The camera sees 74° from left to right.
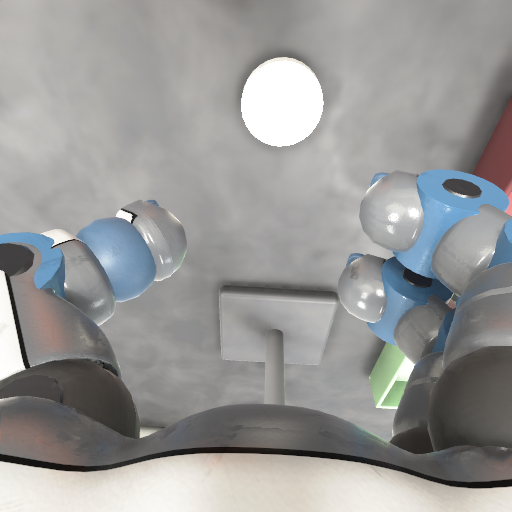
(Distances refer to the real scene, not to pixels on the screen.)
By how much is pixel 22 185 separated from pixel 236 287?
168mm

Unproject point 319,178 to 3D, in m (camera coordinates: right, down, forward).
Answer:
(0.041, -0.050, 0.219)

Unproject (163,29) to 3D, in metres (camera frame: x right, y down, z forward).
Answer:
(-0.046, -0.112, 0.169)

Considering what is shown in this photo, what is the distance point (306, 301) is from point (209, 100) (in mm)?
166

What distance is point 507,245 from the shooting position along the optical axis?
6.7 cm

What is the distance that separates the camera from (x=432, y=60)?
0.174 meters

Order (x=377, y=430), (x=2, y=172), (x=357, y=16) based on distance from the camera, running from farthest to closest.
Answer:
(x=377, y=430) > (x=2, y=172) > (x=357, y=16)

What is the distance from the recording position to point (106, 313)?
0.087 metres

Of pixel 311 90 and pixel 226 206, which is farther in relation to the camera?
pixel 226 206

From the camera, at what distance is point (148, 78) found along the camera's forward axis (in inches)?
7.25

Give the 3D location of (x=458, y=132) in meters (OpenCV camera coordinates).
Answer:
(0.117, -0.071, 0.197)

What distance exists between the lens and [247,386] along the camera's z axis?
15.68 inches

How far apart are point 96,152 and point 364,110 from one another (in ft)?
0.535

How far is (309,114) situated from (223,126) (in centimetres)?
5.0

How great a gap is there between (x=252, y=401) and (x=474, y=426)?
410 millimetres

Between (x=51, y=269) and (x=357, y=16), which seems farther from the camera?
(x=357, y=16)

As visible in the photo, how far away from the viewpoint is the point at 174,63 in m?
0.179

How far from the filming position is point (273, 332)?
0.987 feet

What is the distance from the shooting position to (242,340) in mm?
317

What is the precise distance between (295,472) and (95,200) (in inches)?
9.56

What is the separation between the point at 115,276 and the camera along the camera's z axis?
8.6 centimetres

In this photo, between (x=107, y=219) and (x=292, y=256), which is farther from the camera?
(x=292, y=256)

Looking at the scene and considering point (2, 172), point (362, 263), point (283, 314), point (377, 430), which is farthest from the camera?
point (377, 430)
